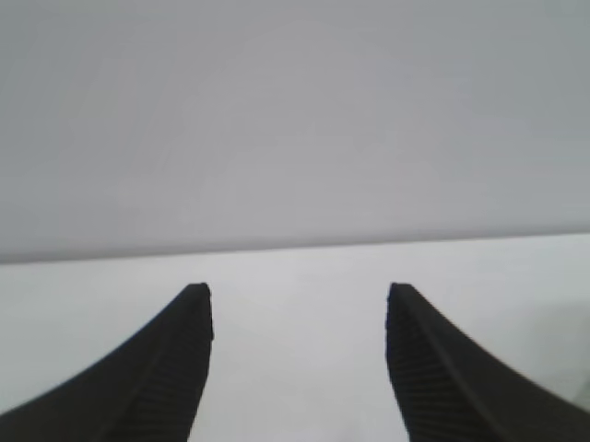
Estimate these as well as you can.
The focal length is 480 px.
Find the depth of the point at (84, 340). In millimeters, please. 290 millimeters.
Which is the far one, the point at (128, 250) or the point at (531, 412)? The point at (128, 250).
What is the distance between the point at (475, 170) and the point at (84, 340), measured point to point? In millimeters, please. 310 millimeters.
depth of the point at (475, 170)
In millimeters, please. 388 millimeters.
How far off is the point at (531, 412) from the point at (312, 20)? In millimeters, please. 256 millimeters.
